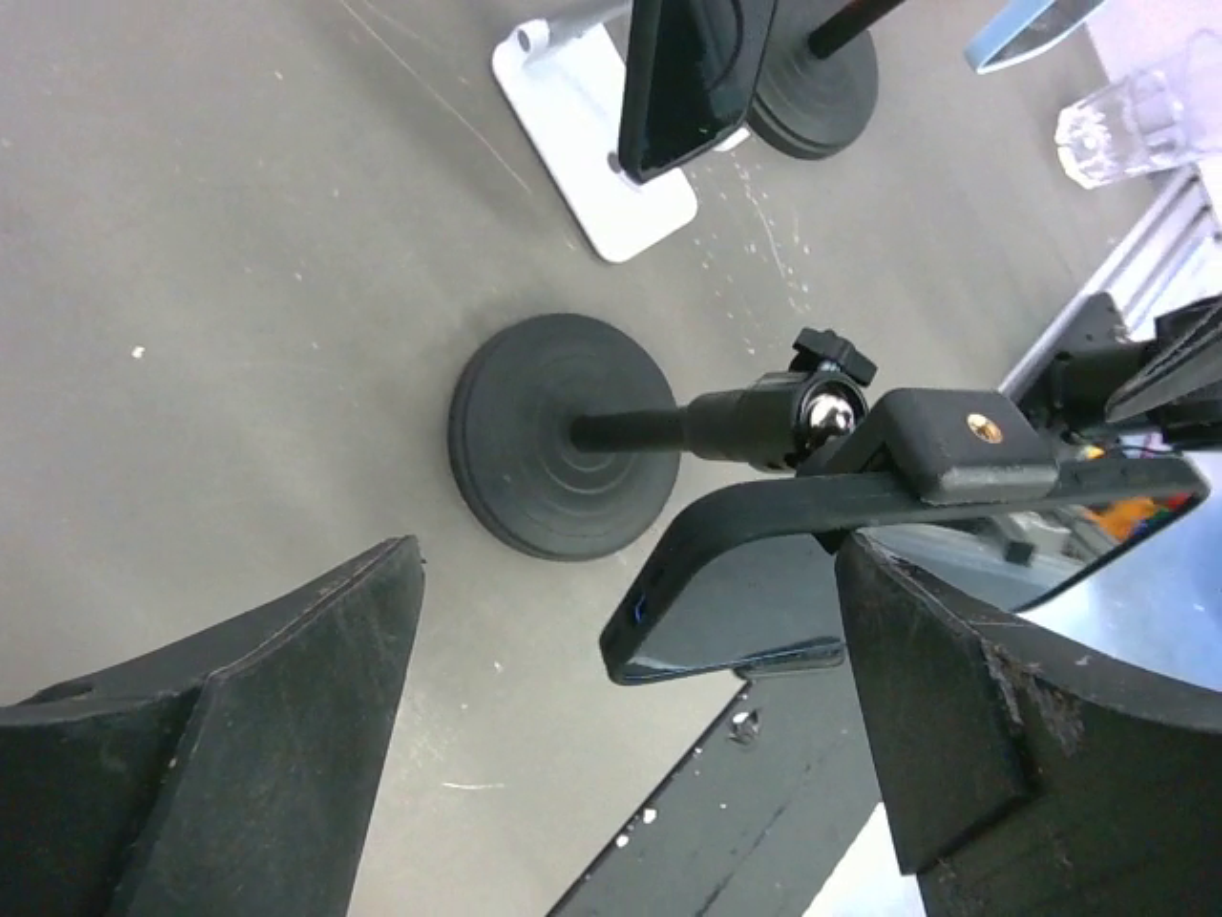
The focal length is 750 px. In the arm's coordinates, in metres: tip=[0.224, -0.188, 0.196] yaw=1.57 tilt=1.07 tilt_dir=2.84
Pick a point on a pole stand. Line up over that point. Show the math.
Pole stand: pixel (554, 501)
Where the gripper would land: (418, 555)
Offset right in the picture: about 0.056 m
Offset up in the picture: about 0.024 m
Picture right, in the arm's axes = (cos(yaw), sin(yaw)) = (cos(1.57), sin(1.57)) = (0.001, 1.000)
Picture up, in the arm's axes = (-sin(yaw), cos(yaw)) = (-1.000, 0.001)
Move = offset right * picture right + offset up * picture up = 0.056 * (0.001, 1.000) + 0.024 * (-1.000, 0.001) = (-0.024, 0.056) m
Goal = tip + move = (0.224, -0.188) + (-0.024, 0.056) = (0.200, -0.132) m
Distance to move = sqrt((-0.024)^2 + 0.056^2) = 0.061 m
Lined up already (within 0.02 m)? 0.061 >= 0.02, so no
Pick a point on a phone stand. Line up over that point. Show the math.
Phone stand: pixel (558, 67)
Where the gripper would land: (418, 555)
Offset right in the picture: about 0.053 m
Offset up in the picture: about 0.226 m
Picture right, in the arm's axes = (cos(yaw), sin(yaw)) = (cos(1.57), sin(1.57)) = (0.001, 1.000)
Picture up, in the arm's axes = (-sin(yaw), cos(yaw)) = (-1.000, 0.001)
Move = offset right * picture right + offset up * picture up = 0.053 * (0.001, 1.000) + 0.226 * (-1.000, 0.001) = (-0.226, 0.053) m
Goal = tip + move = (0.224, -0.188) + (-0.226, 0.053) = (-0.002, -0.135) m
Distance to move = sqrt((-0.226)^2 + 0.053^2) = 0.232 m
Lined up already (within 0.02 m)? 0.232 >= 0.02, so no
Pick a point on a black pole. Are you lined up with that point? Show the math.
Black pole: pixel (829, 39)
Where the gripper would land: (418, 555)
Offset right in the picture: about 0.202 m
Offset up in the picture: about 0.278 m
Picture right, in the arm's axes = (cos(yaw), sin(yaw)) = (cos(1.57), sin(1.57)) = (0.001, 1.000)
Picture up, in the arm's axes = (-sin(yaw), cos(yaw)) = (-1.000, 0.001)
Move = offset right * picture right + offset up * picture up = 0.202 * (0.001, 1.000) + 0.278 * (-1.000, 0.001) = (-0.278, 0.202) m
Goal = tip + move = (0.224, -0.188) + (-0.278, 0.202) = (-0.054, 0.014) m
Distance to move = sqrt((-0.278)^2 + 0.202^2) = 0.344 m
Lined up (within 0.02 m)? 0.344 >= 0.02, so no
